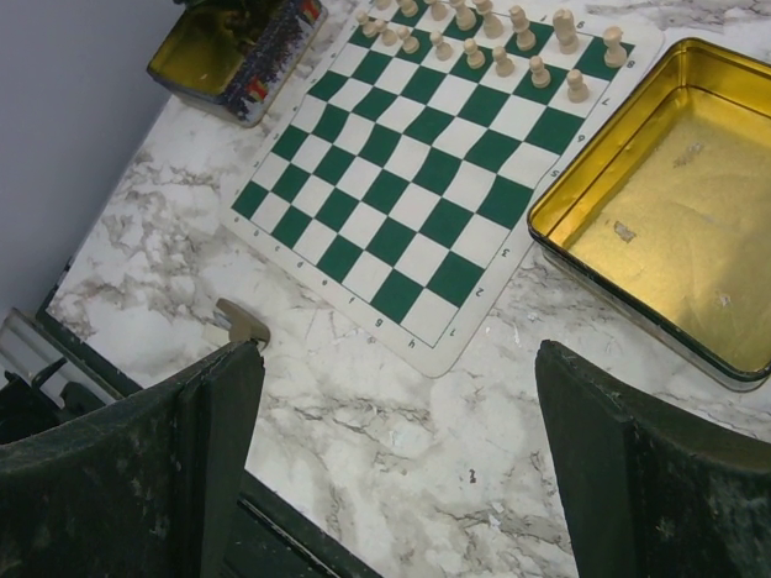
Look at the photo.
Only counting the approach direction, the board at pixel (383, 195) is forward of the fingertip plane by 0.297 m.
Relative to the gripper, the board at pixel (383, 195) is on the left.
